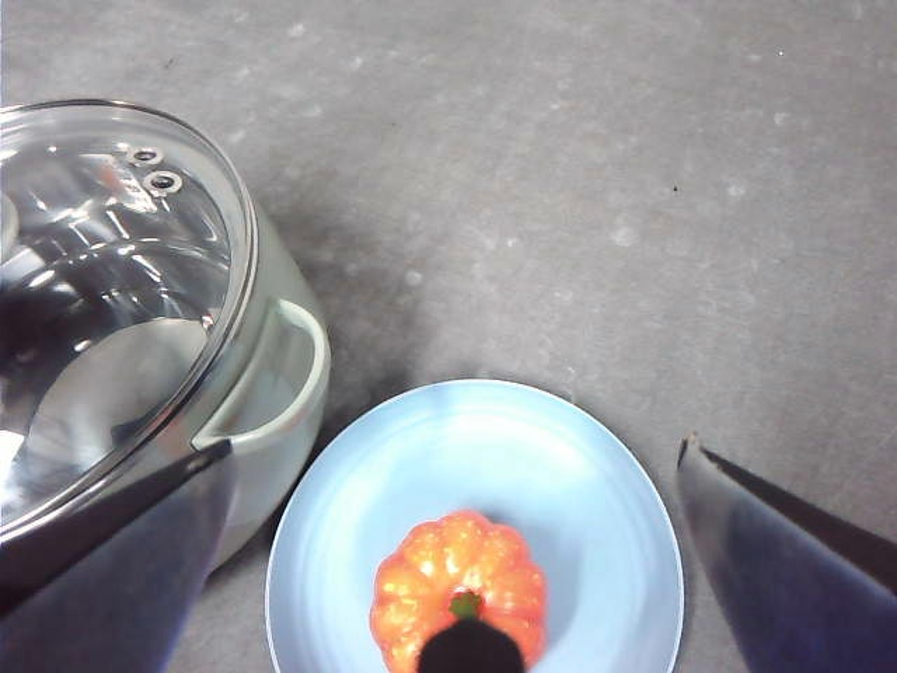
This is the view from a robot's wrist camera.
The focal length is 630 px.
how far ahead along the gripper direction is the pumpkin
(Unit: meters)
0.104
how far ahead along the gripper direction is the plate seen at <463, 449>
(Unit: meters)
0.196
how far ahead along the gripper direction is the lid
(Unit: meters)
0.251
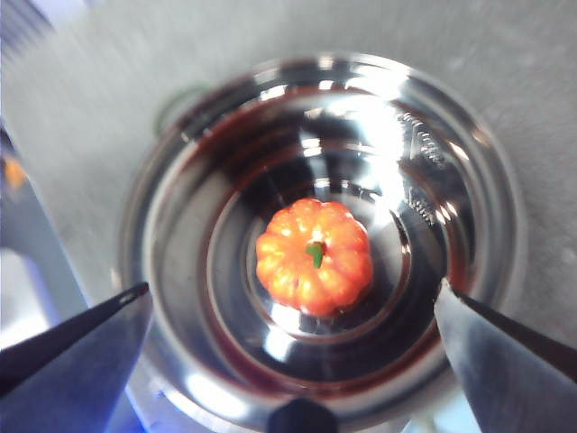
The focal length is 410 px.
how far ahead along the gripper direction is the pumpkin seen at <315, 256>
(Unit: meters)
0.116
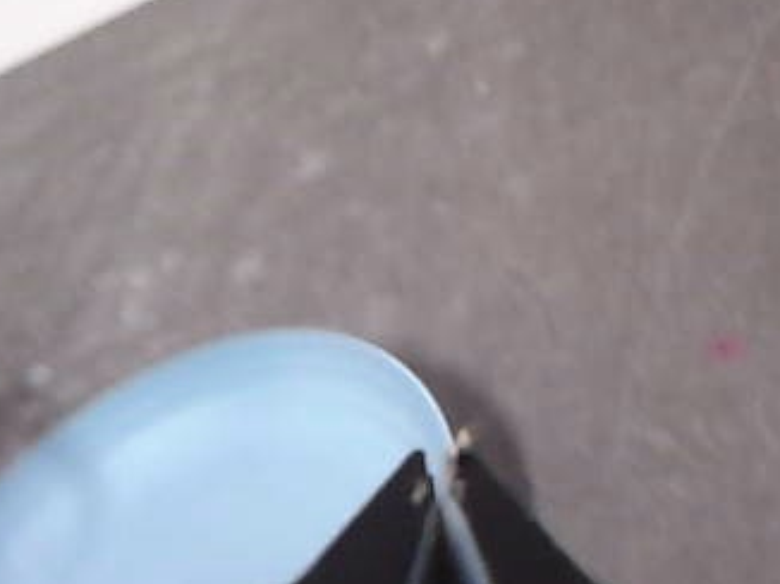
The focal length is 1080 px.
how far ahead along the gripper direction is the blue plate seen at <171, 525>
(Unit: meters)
0.175
